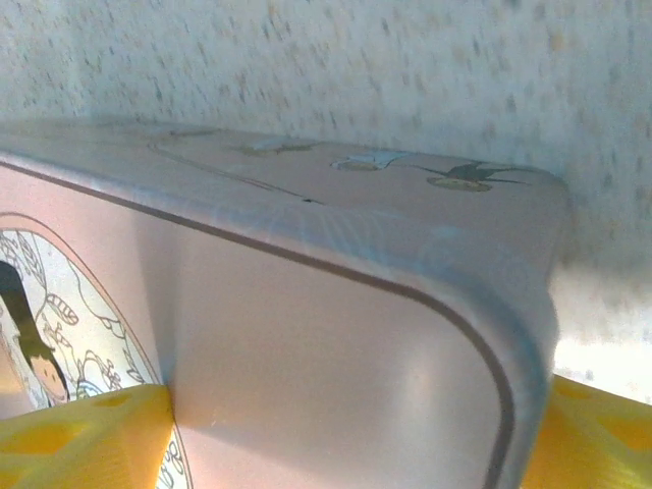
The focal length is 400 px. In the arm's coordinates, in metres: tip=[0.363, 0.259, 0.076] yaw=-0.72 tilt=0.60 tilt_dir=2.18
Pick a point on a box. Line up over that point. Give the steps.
Box: pixel (338, 308)
Where the gripper would land: (333, 396)
Gap right in the picture ≈ 0.016 m
Gap up in the picture ≈ 0.037 m
Picture right, in the arm's axes = (cos(yaw), sin(yaw)) = (cos(-0.72), sin(-0.72)) = (0.752, -0.659)
Picture up, in the arm's axes = (-sin(yaw), cos(yaw)) = (0.659, 0.752)
Move = gap right × picture right + gap up × picture up = 0.016 × (0.752, -0.659) + 0.037 × (0.659, 0.752) = (0.036, 0.017) m
Goal = tip + move = (0.363, 0.259) + (0.036, 0.017) = (0.399, 0.276) m
Distance to move = √(0.036² + 0.017²) = 0.040 m
Already lined up (within 0.02 m)? 0.040 ≥ 0.02, so no
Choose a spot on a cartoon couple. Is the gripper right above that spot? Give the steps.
Cartoon couple: pixel (37, 354)
Where the gripper would land: (333, 396)
Gap right in the picture ≈ -0.099 m
Gap up in the picture ≈ -0.010 m, ignoring height (the point only appears above the landing spot because of the viewpoint)
Picture right, in the arm's axes = (cos(yaw), sin(yaw)) = (cos(-0.72), sin(-0.72)) = (0.752, -0.659)
Picture up, in the arm's axes = (-sin(yaw), cos(yaw)) = (0.659, 0.752)
Move = gap right × picture right + gap up × picture up = -0.099 × (0.752, -0.659) + (-0.010) × (0.659, 0.752) = (-0.081, 0.058) m
Goal = tip + move = (0.363, 0.259) + (-0.081, 0.058) = (0.282, 0.317) m
Distance to move = √((-0.081)² + 0.058²) = 0.100 m
Lined up (within 0.02 m)? 0.100 ≥ 0.02, so no
